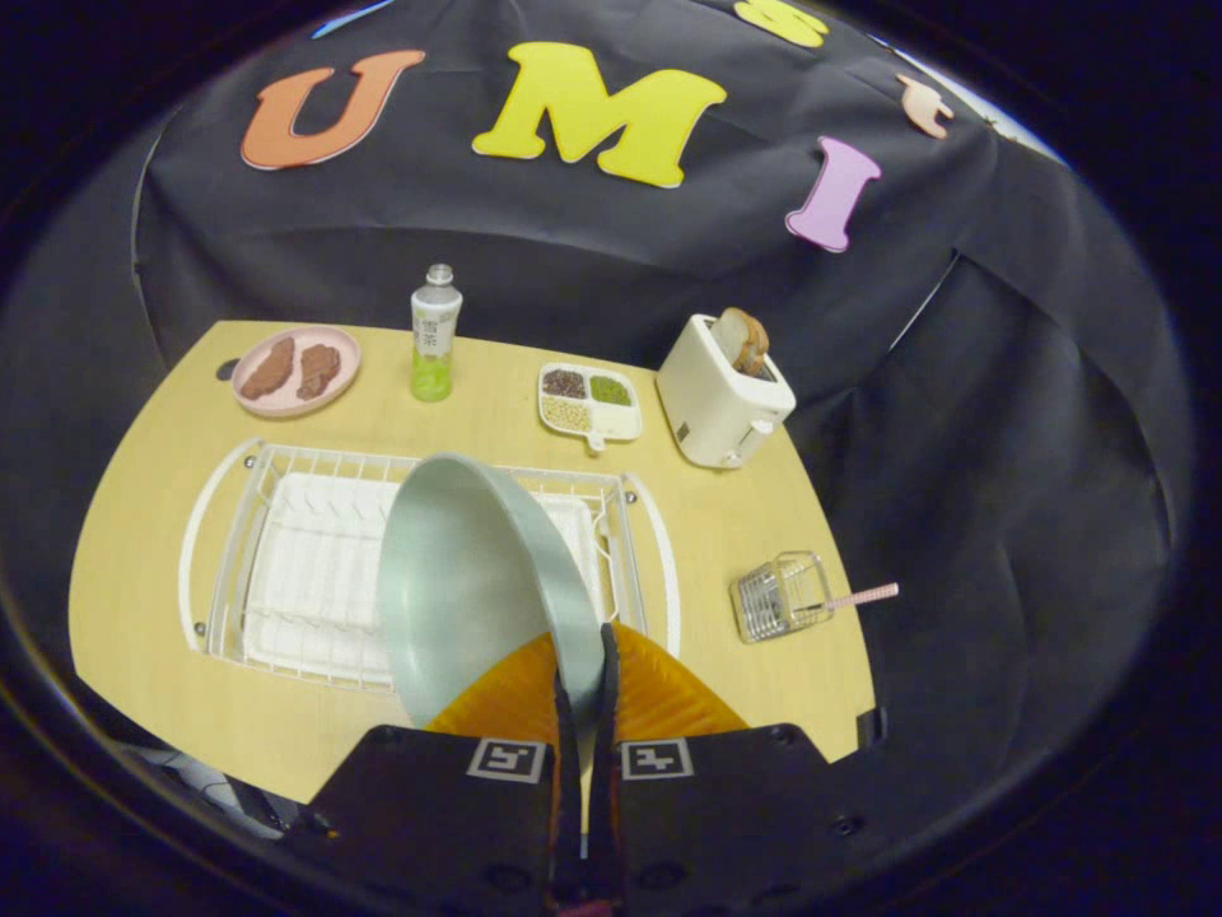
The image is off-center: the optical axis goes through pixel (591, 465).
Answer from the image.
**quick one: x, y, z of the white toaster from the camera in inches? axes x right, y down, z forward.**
6.8, -4.5, 20.7

